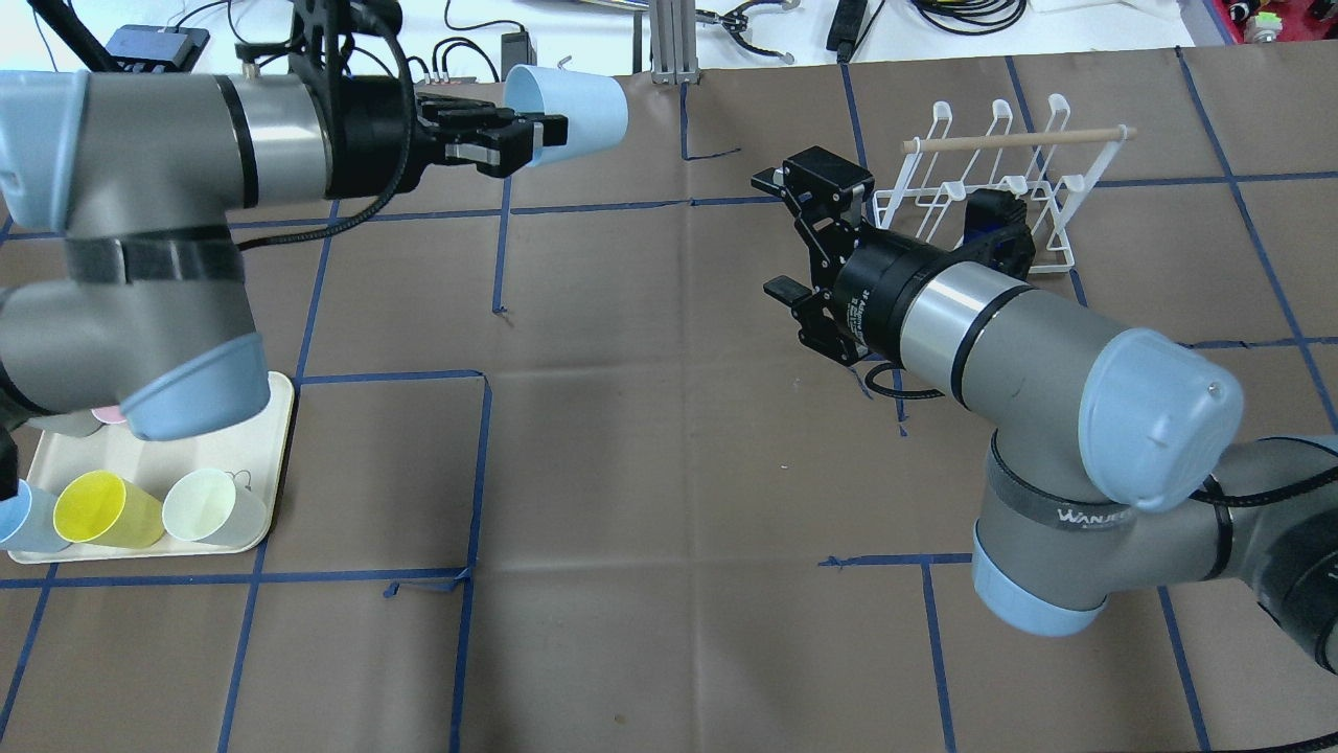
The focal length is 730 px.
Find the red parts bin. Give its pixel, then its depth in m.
(1300, 20), 1.143 m
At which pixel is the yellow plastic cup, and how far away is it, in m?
(95, 506), 0.808 m
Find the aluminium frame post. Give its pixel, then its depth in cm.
(672, 46), 100.6 cm
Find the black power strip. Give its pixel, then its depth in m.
(846, 21), 1.195 m
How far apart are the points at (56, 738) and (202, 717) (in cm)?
15.1
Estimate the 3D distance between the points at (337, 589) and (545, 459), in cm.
26.2
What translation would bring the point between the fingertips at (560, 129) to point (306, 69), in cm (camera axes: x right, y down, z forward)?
-13.0, 1.0, -13.5
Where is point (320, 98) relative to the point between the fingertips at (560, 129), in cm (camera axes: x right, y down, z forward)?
-11.8, 3.1, -14.3
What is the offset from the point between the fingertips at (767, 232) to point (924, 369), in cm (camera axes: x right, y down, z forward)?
6.9, 10.8, -15.2
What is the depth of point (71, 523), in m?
0.779
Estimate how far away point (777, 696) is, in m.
0.725
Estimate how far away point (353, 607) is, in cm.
78.7
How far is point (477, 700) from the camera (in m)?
0.742
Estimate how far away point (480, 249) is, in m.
0.974
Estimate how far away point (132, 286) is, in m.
0.380
